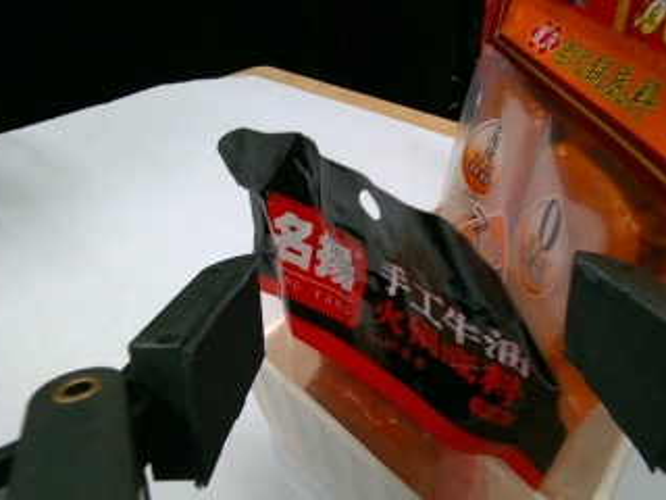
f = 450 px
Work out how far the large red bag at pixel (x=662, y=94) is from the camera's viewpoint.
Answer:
10.9 centimeters
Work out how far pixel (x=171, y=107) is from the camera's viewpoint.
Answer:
58.4 centimeters
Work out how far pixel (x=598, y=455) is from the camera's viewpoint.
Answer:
12.2 centimeters
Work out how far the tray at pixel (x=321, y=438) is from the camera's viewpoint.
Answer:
15.1 centimeters
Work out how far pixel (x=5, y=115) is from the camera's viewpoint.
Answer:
113.2 centimeters
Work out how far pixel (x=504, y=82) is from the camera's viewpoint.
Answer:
19.5 centimeters
